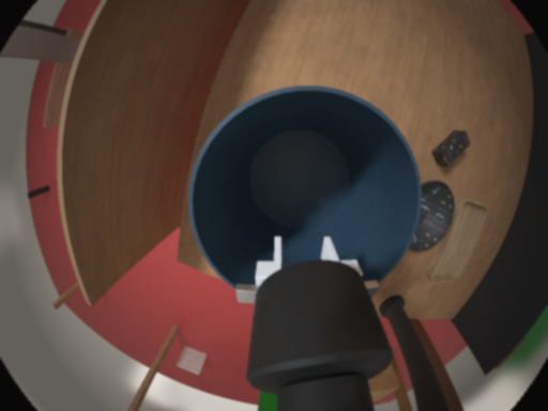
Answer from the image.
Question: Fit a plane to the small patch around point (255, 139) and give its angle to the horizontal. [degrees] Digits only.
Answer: 81

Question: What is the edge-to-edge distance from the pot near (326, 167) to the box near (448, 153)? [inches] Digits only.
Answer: 8.6

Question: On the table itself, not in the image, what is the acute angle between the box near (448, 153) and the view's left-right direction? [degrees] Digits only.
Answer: 39

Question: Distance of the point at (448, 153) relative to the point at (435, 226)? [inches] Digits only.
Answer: 7.2

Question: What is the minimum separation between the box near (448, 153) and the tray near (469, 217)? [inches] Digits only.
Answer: 5.0

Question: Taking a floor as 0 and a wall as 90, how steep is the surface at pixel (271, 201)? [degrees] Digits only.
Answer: 0

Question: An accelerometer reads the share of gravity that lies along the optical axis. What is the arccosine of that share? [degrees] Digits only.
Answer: 18

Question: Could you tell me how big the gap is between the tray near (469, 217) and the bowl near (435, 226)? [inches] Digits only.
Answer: 2.1

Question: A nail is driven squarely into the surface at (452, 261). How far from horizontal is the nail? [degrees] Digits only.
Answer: 89

